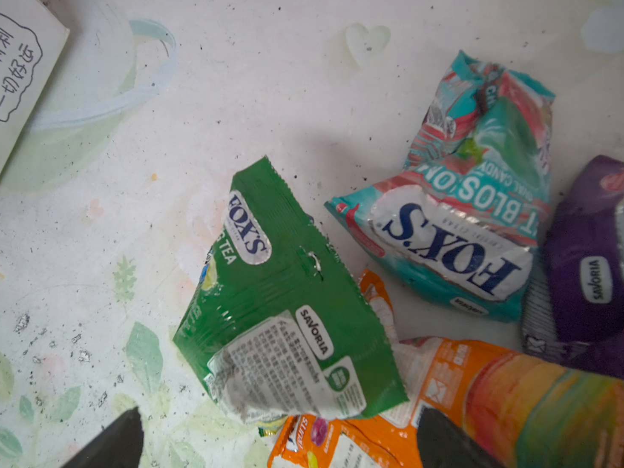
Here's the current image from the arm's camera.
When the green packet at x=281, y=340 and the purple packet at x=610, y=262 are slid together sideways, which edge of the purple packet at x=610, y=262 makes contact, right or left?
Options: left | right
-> left
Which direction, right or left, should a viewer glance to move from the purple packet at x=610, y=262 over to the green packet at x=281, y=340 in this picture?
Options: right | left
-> left
